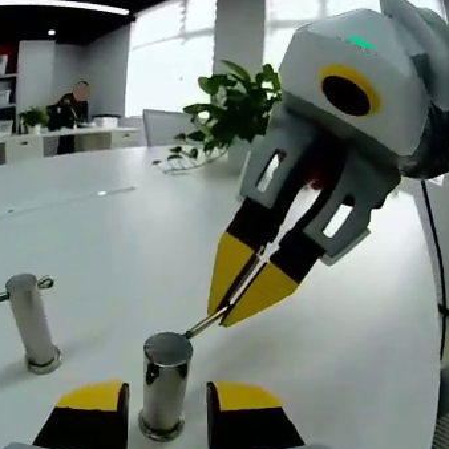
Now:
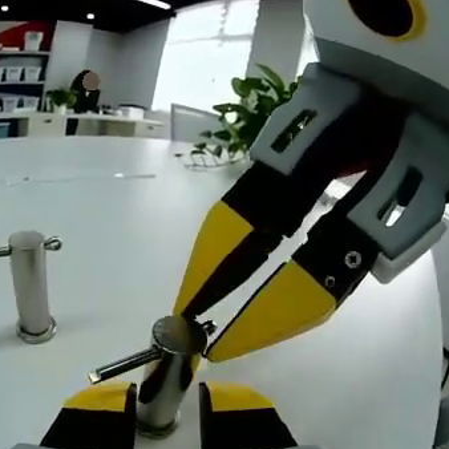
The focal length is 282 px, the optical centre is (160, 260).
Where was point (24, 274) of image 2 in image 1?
[24, 313]
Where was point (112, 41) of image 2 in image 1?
[76, 54]
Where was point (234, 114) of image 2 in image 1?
[205, 114]
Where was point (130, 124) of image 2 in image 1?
[106, 134]
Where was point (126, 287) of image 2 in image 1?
[121, 307]
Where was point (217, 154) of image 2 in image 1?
[193, 156]
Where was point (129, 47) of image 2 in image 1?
[94, 57]
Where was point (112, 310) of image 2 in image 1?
[110, 331]
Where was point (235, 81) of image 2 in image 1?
[202, 80]
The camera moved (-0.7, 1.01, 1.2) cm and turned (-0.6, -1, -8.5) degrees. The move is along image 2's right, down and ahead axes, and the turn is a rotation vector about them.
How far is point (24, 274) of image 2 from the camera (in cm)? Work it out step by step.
Same point in image 1: (24, 313)
Lens distortion: too large to triangulate
Estimated depth ≈ 13.2 cm
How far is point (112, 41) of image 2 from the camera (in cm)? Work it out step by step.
Same point in image 1: (76, 54)
Lens distortion: too large to triangulate
Estimated depth ≈ 427.5 cm
